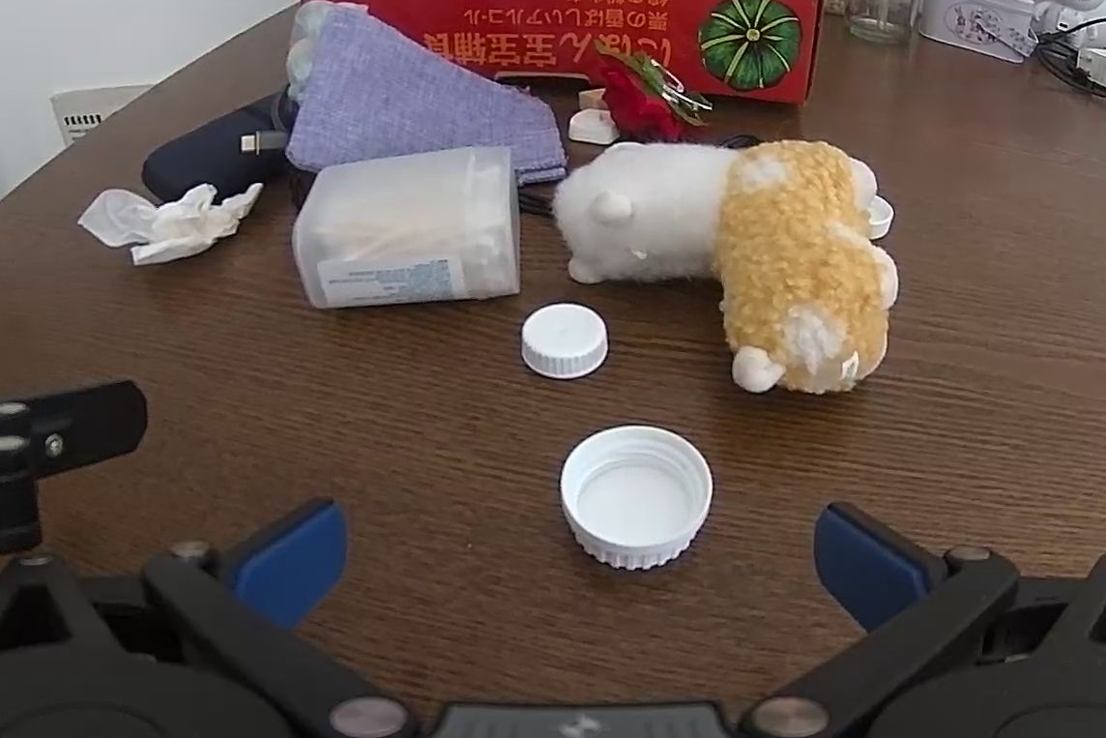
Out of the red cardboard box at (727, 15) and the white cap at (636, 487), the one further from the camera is the red cardboard box.
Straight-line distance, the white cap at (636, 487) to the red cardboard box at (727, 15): 11 inches.
